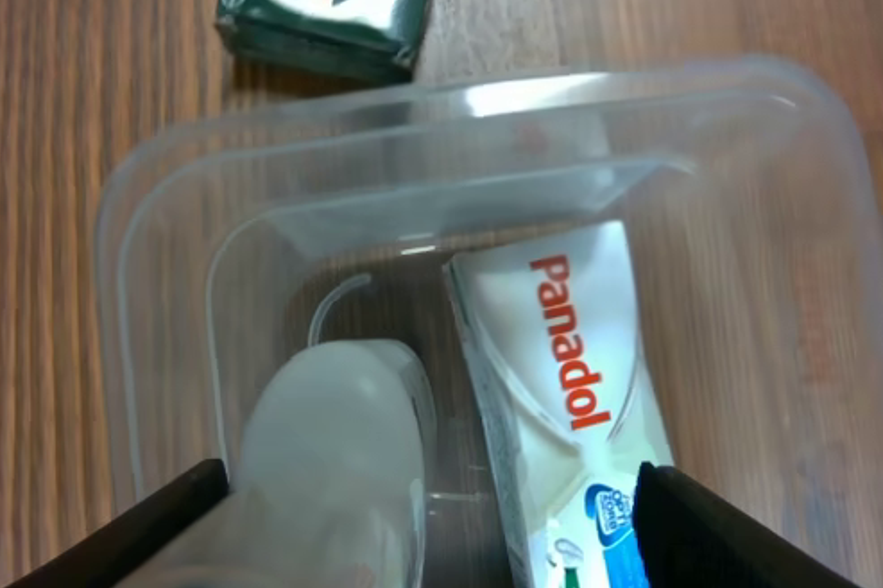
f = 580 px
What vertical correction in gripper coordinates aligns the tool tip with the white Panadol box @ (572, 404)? down by 26 millimeters
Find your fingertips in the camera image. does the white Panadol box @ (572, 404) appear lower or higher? higher
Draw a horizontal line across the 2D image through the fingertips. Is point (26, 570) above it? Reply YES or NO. NO
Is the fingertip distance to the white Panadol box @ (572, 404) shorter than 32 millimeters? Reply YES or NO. NO
